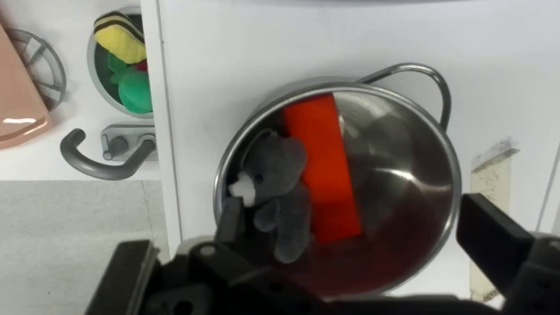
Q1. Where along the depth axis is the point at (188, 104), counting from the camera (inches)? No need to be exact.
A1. 9 inches

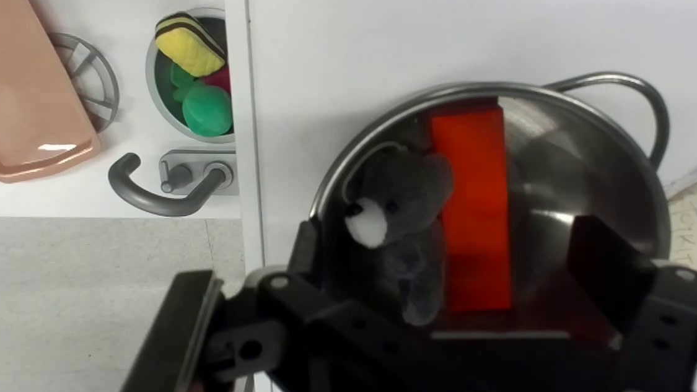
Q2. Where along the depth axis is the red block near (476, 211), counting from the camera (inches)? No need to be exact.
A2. 7 inches

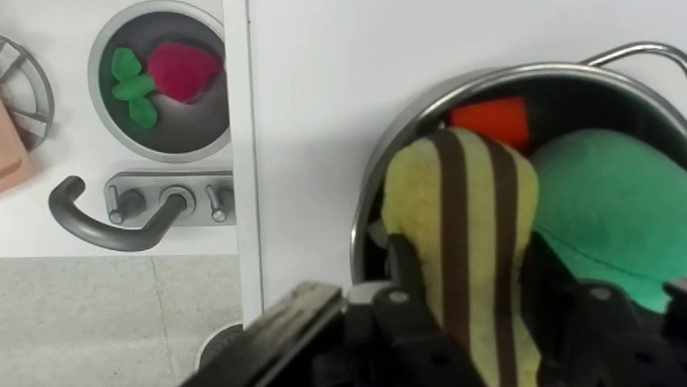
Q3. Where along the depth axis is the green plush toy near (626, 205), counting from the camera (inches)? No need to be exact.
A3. 6 inches

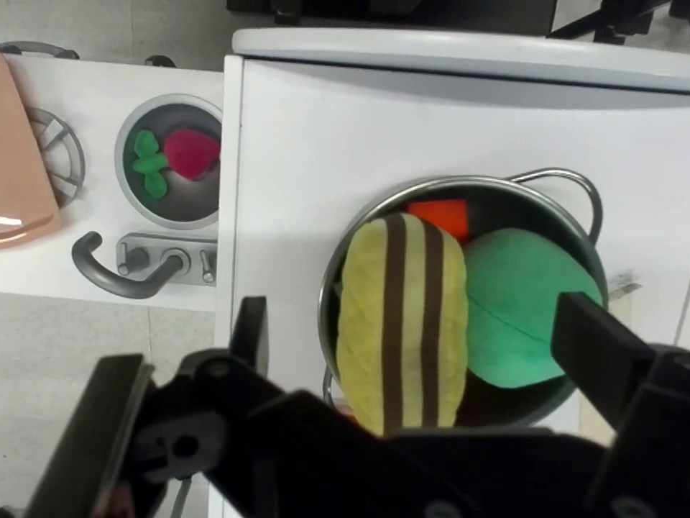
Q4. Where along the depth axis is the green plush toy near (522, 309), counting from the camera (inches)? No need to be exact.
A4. 8 inches

